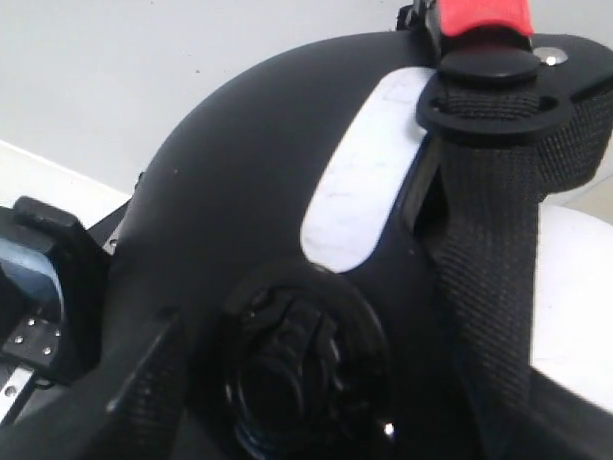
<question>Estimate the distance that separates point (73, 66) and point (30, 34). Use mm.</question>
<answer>roughly 60 millimetres</answer>
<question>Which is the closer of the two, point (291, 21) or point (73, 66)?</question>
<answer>point (291, 21)</answer>
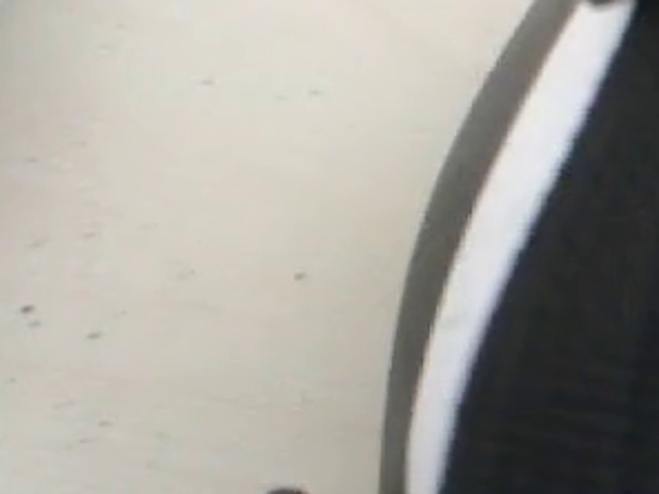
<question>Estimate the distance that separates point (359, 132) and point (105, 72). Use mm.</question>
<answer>roughly 52 millimetres</answer>
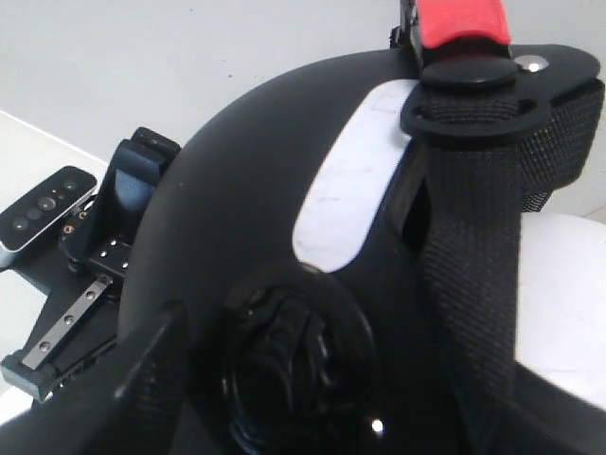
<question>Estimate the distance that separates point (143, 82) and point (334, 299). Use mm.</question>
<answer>roughly 656 millimetres</answer>
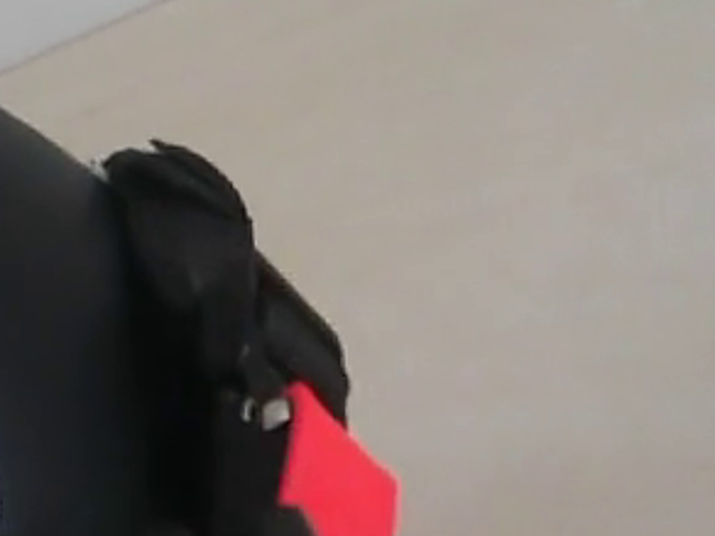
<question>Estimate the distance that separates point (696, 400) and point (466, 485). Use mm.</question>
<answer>roughly 86 millimetres</answer>
